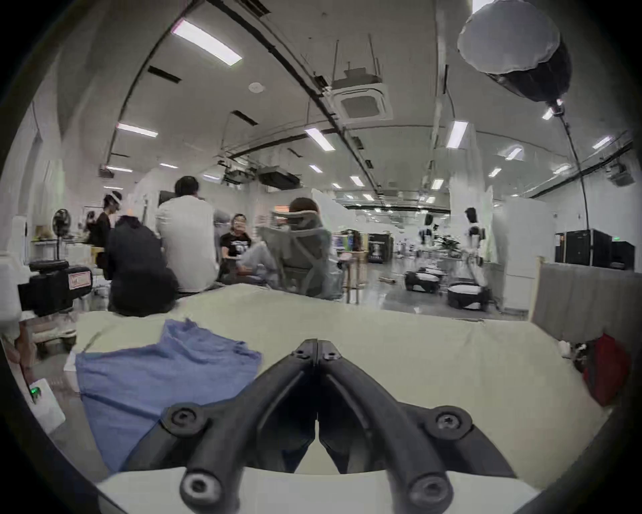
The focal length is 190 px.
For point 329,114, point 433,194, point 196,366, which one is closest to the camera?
point 196,366

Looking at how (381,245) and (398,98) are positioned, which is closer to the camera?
(398,98)

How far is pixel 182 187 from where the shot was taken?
110.8 centimetres

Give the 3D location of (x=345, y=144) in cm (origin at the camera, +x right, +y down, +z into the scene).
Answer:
(67.1, -311.5, 463.5)

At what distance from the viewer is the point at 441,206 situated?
636.8 cm

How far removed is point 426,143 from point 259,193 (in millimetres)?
6772

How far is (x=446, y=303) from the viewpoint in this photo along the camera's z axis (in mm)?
2646

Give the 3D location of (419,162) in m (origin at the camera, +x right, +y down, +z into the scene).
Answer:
(3.826, -3.701, 6.227)

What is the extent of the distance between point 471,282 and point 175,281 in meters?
3.634

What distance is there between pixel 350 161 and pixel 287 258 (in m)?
6.813

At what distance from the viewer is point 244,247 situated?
2.050 meters

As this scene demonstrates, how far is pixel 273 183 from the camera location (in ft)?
23.117

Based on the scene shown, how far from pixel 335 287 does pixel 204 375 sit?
1197 mm

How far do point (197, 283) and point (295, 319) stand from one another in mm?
754

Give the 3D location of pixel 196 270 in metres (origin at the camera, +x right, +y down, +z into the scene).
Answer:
(-0.818, 0.089, 1.077)

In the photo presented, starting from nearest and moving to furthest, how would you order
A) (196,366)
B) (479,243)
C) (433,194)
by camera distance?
(196,366)
(479,243)
(433,194)

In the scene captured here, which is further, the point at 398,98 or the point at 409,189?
the point at 409,189

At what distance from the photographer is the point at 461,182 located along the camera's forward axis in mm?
4512

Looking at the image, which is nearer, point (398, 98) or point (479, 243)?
point (479, 243)

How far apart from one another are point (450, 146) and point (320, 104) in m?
3.238

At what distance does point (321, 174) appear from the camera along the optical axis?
7855mm

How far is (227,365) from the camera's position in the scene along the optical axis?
1.400ft

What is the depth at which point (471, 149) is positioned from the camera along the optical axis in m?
4.110
